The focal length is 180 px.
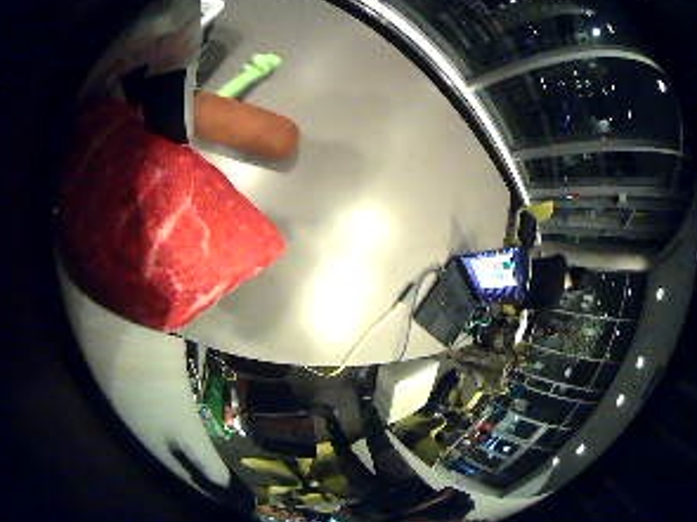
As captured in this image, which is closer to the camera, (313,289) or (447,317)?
(313,289)

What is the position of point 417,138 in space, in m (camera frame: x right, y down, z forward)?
(0.190, -0.344, 0.398)

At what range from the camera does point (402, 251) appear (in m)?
0.46

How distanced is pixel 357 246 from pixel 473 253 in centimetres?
39.2

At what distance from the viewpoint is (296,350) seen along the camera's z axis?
0.39 m

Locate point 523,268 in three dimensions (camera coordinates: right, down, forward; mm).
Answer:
(564, 59, 417)

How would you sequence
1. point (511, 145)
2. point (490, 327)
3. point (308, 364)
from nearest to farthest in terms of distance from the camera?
1. point (308, 364)
2. point (490, 327)
3. point (511, 145)

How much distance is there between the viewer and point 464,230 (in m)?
0.58

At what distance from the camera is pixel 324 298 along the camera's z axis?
0.40m

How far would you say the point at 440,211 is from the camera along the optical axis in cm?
49.7

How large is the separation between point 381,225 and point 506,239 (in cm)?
214.7

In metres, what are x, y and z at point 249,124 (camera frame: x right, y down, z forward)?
(-0.154, -0.184, 0.190)

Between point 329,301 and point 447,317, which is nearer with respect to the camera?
point 329,301

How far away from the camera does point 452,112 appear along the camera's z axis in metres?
0.43

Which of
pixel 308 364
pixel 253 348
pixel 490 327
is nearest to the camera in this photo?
pixel 253 348

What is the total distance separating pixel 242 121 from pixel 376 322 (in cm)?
51.4

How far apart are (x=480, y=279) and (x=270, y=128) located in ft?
2.50

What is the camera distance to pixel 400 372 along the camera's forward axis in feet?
4.10

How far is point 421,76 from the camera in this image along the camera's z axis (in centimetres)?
34.3

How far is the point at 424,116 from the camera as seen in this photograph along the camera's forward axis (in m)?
0.39

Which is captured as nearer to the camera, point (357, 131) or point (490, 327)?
point (357, 131)

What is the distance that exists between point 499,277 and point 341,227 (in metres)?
0.58

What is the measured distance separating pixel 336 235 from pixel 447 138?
0.51 m
